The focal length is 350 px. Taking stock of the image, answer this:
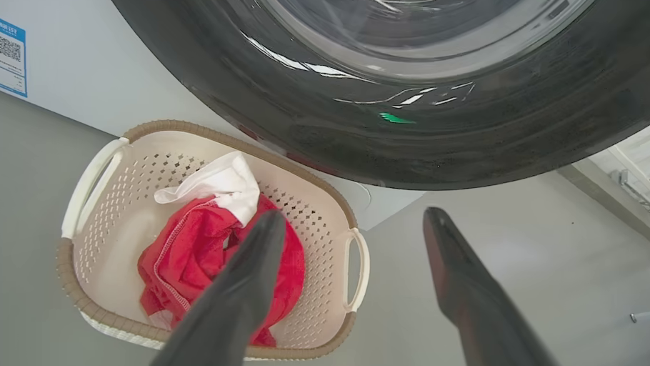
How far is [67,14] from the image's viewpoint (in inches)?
13.77

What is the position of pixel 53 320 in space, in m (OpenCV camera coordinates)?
(-0.267, 0.136, 0.360)

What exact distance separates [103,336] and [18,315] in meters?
0.08

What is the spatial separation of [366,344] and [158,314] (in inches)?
12.82

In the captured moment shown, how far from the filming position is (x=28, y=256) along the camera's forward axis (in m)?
0.37

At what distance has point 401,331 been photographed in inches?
24.66

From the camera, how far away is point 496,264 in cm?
92.0

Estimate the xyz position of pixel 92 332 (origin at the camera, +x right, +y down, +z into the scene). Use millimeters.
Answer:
(-237, 153, 374)

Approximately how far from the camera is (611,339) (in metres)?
1.06

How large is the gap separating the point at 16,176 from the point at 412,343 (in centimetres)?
62.8

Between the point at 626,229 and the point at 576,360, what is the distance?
116.2 centimetres

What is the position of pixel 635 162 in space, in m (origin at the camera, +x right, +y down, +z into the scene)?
(1.542, -0.102, 1.520)

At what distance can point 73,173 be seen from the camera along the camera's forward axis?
1.418ft

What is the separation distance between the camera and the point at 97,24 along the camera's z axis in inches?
14.02

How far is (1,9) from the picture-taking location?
1.148 ft

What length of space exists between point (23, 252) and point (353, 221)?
0.37m

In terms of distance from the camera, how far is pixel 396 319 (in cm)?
63.5

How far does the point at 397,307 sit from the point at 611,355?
3.091ft
